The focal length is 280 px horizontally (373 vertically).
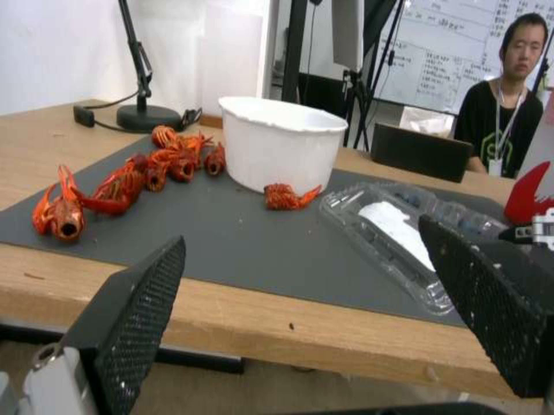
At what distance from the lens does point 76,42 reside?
775 mm

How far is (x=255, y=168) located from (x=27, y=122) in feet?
1.637

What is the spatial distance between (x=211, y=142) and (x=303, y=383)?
0.897m

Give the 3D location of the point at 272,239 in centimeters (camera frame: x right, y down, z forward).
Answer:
(-0.3, 2.6, 33.8)

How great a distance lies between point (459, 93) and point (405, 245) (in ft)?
8.737

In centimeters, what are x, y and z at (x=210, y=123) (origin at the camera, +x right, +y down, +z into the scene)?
(-17.7, -18.3, 78.5)

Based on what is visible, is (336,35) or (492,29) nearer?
(336,35)

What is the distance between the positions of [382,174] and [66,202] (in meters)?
0.603

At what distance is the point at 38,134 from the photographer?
1.711 ft

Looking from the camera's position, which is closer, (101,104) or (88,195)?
(88,195)

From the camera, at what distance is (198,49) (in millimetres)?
776

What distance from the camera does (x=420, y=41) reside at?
2.293 m

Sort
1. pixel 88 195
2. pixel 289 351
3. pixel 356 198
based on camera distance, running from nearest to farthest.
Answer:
pixel 289 351
pixel 88 195
pixel 356 198

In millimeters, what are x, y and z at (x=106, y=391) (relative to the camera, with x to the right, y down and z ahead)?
(-40, 32, 66)

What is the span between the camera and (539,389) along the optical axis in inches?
2.67

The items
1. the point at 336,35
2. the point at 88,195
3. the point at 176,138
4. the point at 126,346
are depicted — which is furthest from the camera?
the point at 336,35

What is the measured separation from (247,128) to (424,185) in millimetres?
443

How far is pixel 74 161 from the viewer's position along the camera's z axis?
1.471 feet

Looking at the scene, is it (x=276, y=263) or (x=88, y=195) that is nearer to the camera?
(x=276, y=263)

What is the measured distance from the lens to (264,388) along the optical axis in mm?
1102

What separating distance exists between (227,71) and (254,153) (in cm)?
40.5

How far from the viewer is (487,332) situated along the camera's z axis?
81 mm

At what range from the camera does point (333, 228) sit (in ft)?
1.266
